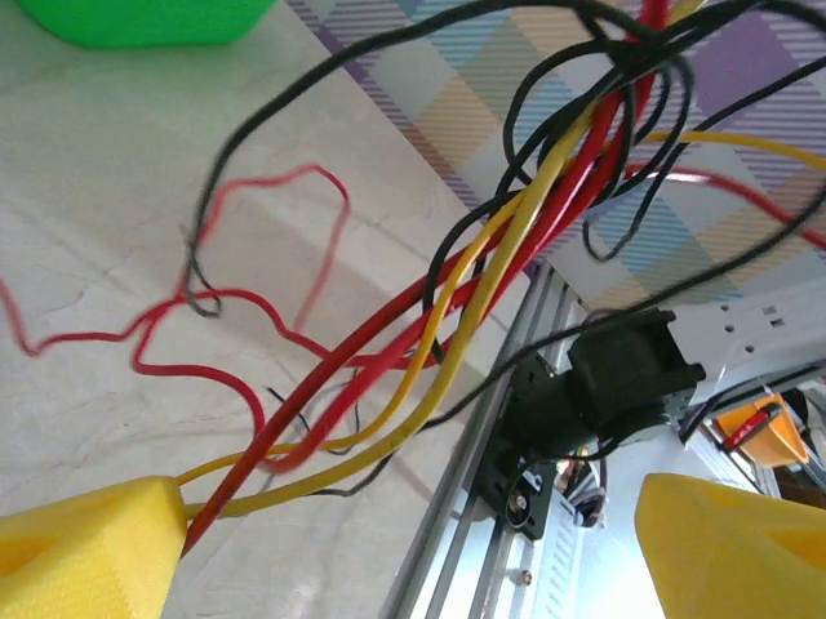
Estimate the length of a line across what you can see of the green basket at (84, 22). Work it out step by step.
Real span ≈ 16.9 cm
Edges: (40, 23), (254, 23)
Span in the image = 254 - 40 = 214 px
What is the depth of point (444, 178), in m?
0.710
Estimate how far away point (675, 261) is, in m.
0.648
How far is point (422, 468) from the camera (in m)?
0.355
